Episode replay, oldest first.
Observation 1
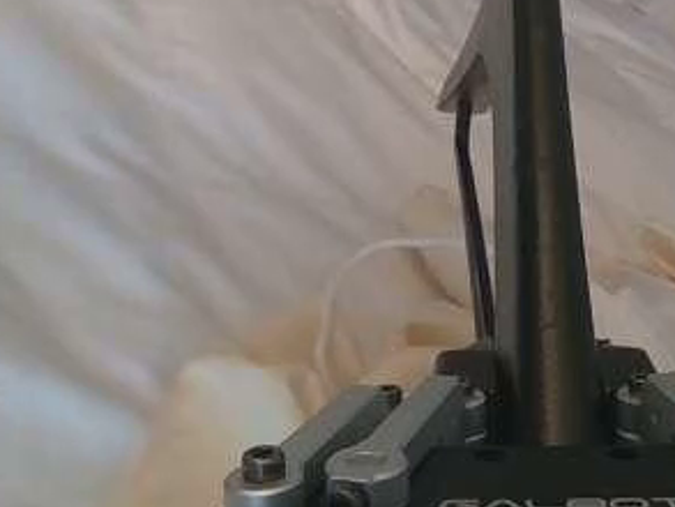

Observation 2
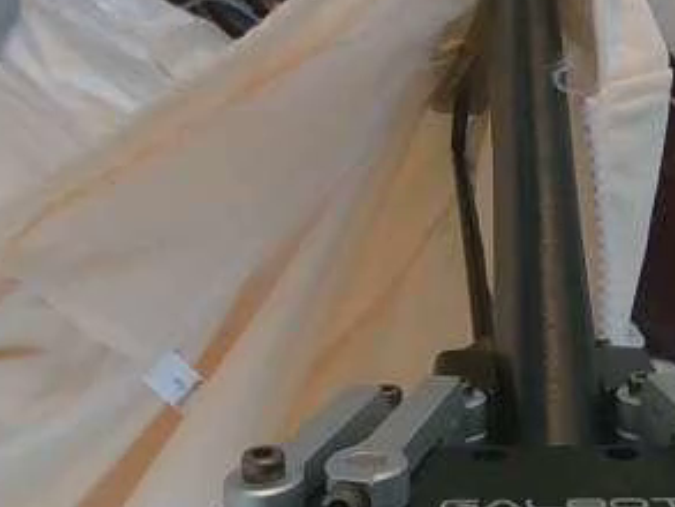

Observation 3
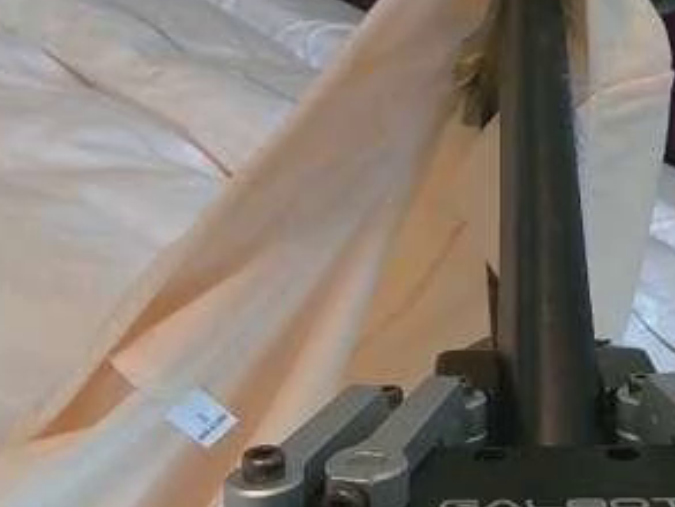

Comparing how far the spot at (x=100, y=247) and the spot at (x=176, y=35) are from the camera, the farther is the spot at (x=176, y=35).
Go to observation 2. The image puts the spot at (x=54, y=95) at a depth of 106.1cm.
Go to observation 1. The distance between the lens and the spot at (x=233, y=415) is 34.3cm.
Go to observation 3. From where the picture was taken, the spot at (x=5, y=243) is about 76.6cm away.
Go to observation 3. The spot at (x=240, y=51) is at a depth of 143.9cm.
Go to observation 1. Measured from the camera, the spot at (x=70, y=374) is 34.5cm away.
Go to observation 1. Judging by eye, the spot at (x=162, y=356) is 37.4cm from the camera.
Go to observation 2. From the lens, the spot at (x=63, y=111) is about 103.0cm away.
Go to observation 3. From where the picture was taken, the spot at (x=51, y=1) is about 137.1cm away.
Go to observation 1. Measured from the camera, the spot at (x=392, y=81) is 67.6cm away.
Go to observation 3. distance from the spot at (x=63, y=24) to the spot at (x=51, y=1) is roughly 7.8cm
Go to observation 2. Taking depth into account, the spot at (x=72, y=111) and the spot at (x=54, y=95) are 3.1cm apart.
